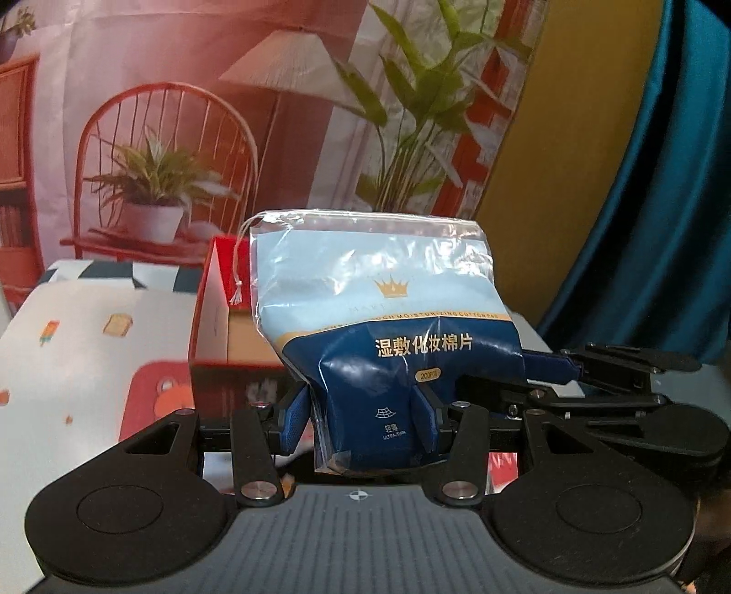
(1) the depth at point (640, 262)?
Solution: 47.9 cm.
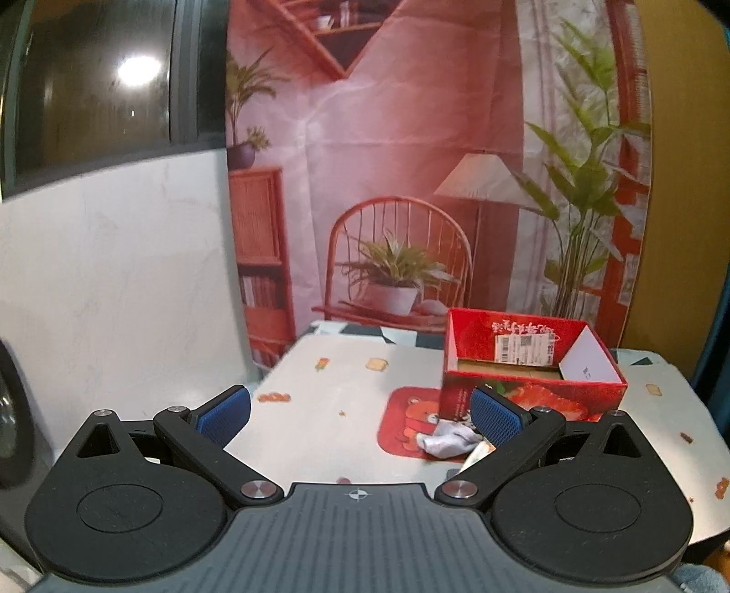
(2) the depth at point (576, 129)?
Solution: 63.7 cm.
